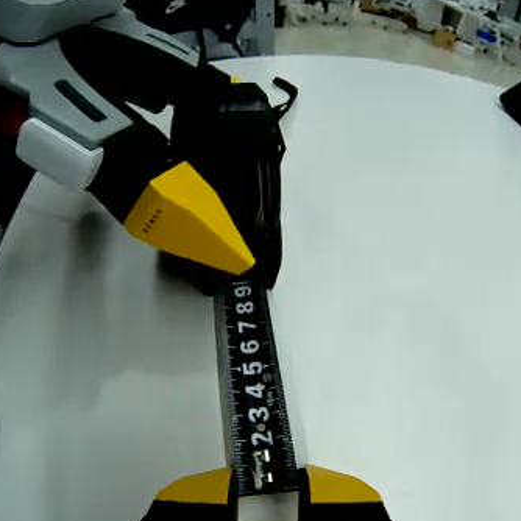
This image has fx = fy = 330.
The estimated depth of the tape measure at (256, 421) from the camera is 115 mm.
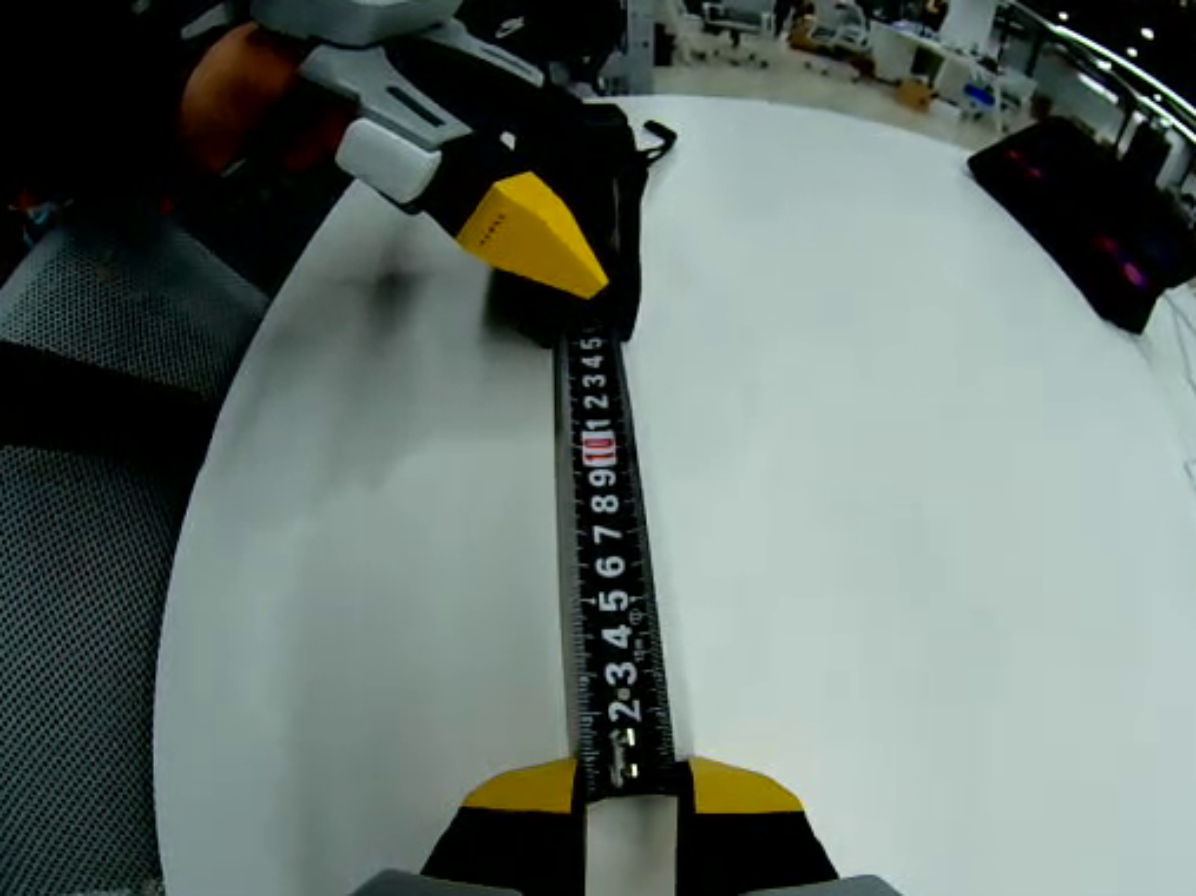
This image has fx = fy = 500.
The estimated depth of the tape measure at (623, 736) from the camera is 109 mm.
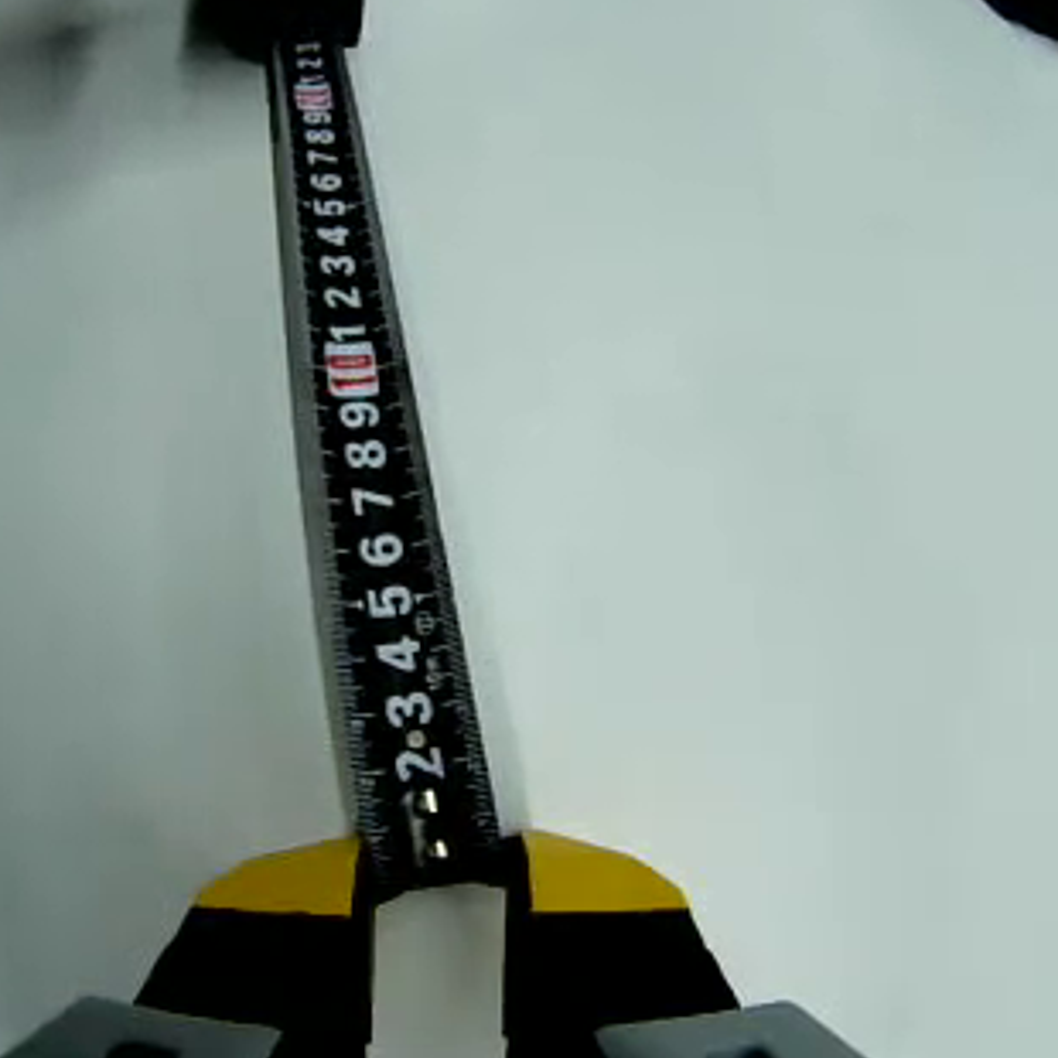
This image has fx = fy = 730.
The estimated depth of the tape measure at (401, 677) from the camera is 117 mm.
